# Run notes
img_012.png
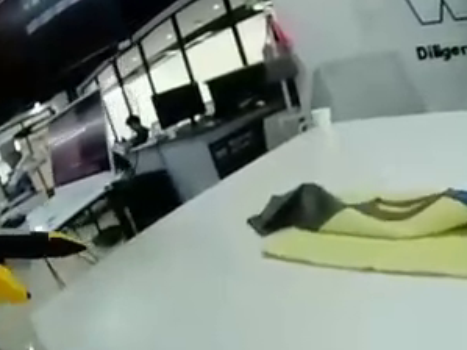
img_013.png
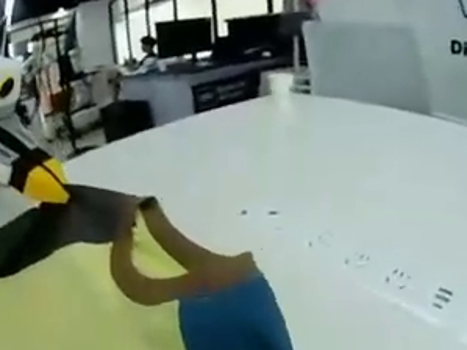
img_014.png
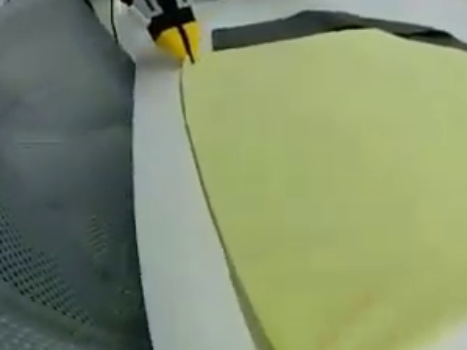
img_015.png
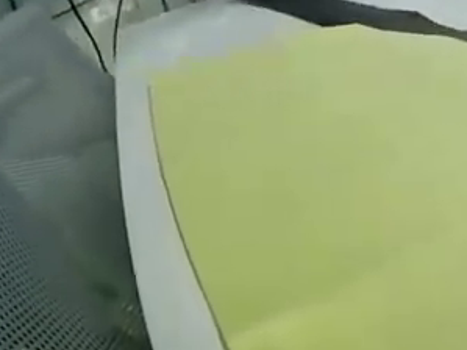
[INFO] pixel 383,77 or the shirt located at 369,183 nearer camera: the shirt located at 369,183
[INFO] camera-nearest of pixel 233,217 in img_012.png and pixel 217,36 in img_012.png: pixel 233,217 in img_012.png
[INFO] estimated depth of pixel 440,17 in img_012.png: 7 ft
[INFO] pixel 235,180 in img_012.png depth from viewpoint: 3 ft
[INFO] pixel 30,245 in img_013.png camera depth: 1 ft
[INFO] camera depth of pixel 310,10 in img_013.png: 7 ft
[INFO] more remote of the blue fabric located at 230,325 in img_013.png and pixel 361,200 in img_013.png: pixel 361,200 in img_013.png
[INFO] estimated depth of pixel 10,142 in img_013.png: 1 ft
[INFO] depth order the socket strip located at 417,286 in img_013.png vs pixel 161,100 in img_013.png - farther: pixel 161,100 in img_013.png
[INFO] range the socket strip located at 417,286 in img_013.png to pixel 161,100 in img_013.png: 8 ft
